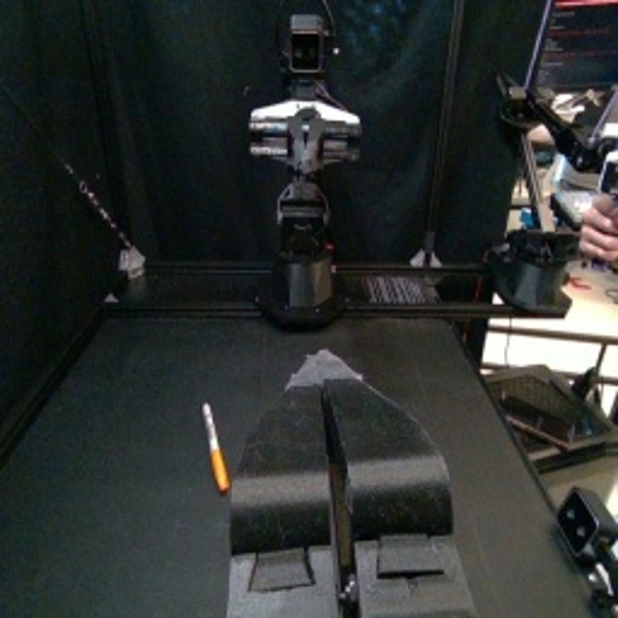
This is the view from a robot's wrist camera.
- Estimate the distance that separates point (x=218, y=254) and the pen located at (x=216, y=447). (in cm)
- 52.6 cm
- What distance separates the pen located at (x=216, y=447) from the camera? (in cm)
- 54.5 cm
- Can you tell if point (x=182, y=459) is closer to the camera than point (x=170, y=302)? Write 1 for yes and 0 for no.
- 1
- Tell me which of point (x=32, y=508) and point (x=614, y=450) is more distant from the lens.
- point (x=614, y=450)
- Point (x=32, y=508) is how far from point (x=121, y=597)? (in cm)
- 17.1 cm
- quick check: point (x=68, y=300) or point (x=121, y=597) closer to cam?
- point (x=121, y=597)
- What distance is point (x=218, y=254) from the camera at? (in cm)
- 99.0 cm
